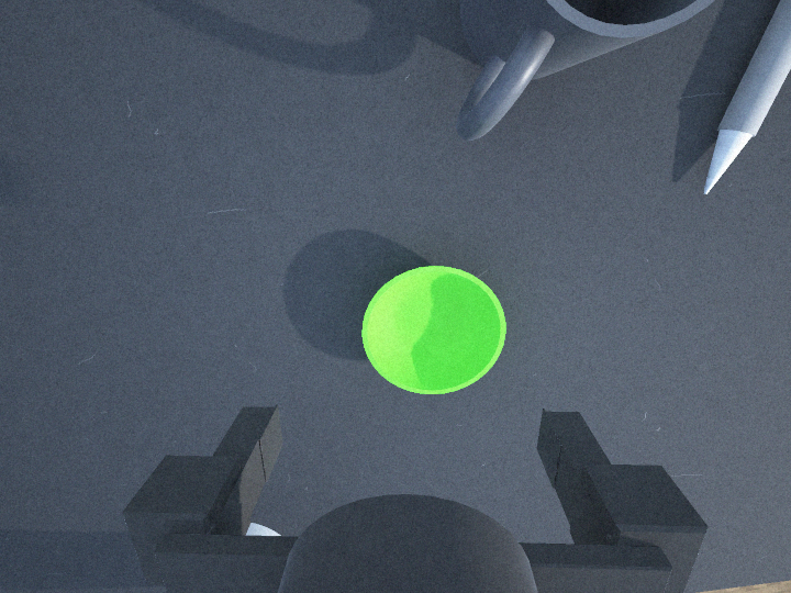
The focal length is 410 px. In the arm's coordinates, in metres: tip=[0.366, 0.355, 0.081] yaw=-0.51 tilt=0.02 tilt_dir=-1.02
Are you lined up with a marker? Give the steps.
Marker: at (754, 92)
Going straight down, the gripper lands at: (405, 308)
Error right in the image ≈ 0.166 m
Error up in the image ≈ 0.117 m
Image right, in the arm's axes = (cos(yaw), sin(yaw)) = (cos(-0.51), sin(-0.51)) = (0.873, -0.488)
Image up, in the arm's axes = (-sin(yaw), cos(yaw)) = (0.488, 0.873)
Move = error right · image right + error up · image up = 0.166 · (0.873, -0.488) + 0.117 · (0.488, 0.873) = (0.202, 0.021) m
New position = tip + move = (0.366, 0.355) + (0.202, 0.021) = (0.568, 0.376) m
Distance to move = √(0.202² + 0.021²) = 0.203 m
Lined up (within 0.02 m)? 0.203 ≥ 0.02, so no
